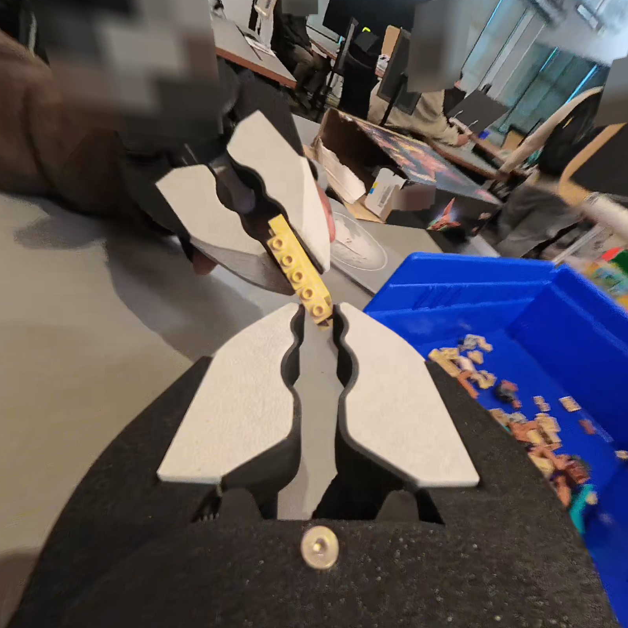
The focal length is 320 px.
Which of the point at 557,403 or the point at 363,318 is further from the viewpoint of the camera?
the point at 557,403

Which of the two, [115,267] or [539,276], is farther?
[539,276]

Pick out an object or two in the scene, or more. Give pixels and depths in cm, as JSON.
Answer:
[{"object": "grey bench", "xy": [46, 338], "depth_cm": 18.5}, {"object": "blue bin", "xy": [554, 317], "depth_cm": 36.8}]

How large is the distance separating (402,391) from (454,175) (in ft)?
2.164

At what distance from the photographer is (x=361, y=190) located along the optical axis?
50.2 centimetres

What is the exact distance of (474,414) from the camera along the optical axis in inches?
3.03

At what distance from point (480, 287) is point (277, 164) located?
0.742ft

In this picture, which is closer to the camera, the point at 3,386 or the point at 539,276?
the point at 3,386

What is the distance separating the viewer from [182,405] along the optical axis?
7.8cm

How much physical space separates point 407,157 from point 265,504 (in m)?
0.576

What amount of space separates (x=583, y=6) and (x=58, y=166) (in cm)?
805.6

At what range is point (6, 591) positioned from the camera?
0.114 metres

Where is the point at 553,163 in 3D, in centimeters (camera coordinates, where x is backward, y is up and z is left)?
(-209.7, 99.8, -160.0)

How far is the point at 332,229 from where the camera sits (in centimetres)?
20.6

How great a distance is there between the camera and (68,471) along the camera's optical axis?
14.6cm

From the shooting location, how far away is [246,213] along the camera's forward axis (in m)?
0.206

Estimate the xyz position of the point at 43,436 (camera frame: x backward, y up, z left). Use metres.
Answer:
(-0.151, -0.059, 0.128)

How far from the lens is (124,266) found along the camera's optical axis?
0.246m
